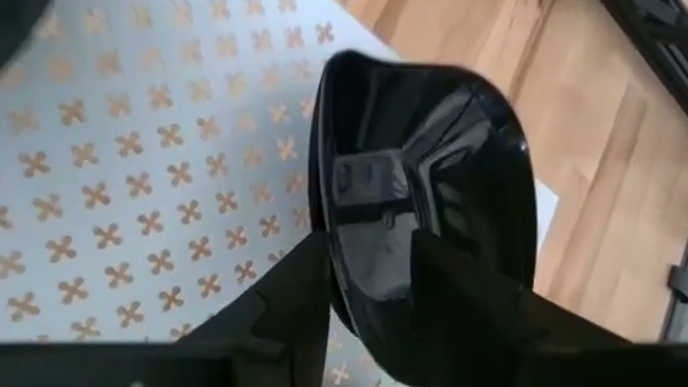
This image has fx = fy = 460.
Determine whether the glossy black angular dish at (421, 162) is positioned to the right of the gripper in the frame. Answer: yes
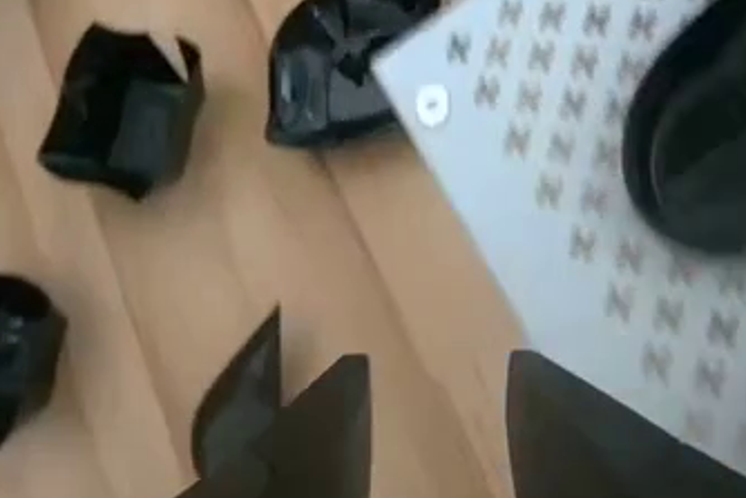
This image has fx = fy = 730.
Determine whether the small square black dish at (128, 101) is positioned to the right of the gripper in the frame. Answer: no
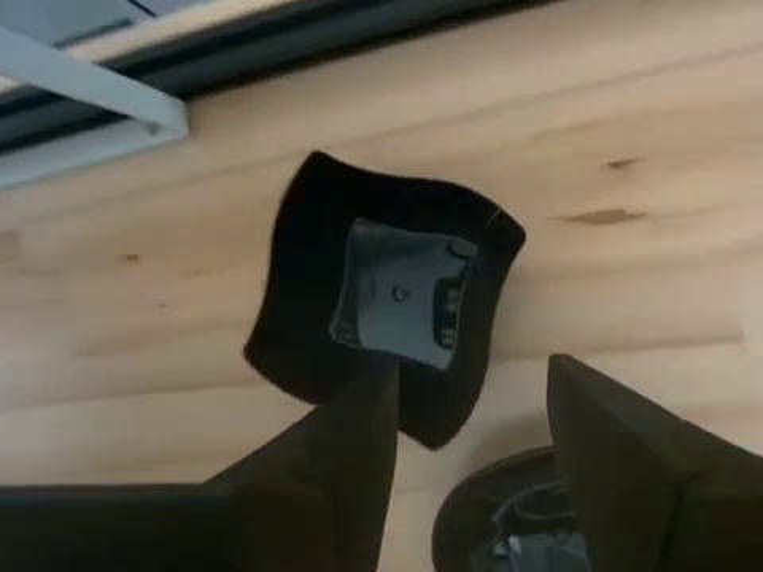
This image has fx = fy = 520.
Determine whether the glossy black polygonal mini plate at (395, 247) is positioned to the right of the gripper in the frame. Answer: no
